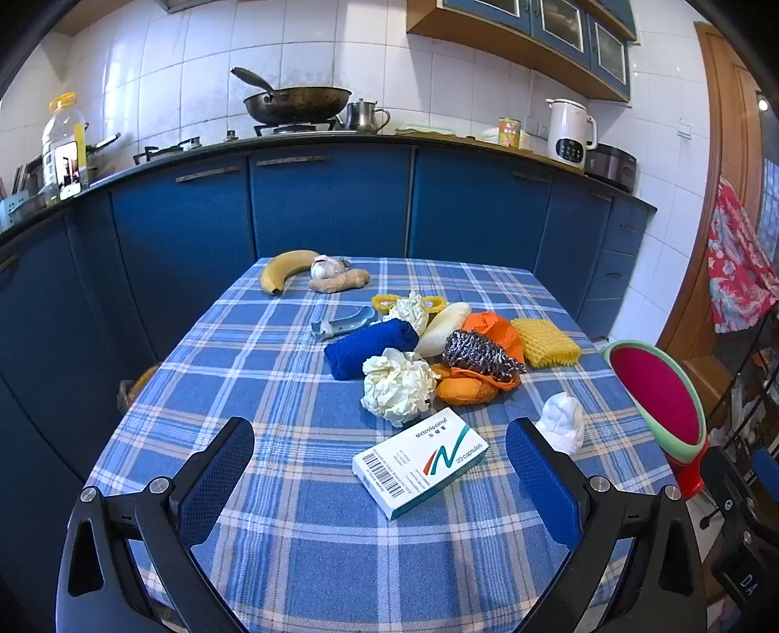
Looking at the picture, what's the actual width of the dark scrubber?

3 cm

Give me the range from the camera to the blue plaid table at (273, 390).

27 cm

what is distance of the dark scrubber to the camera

26 cm

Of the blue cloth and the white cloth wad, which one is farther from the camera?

the blue cloth

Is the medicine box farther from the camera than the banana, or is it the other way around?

the banana

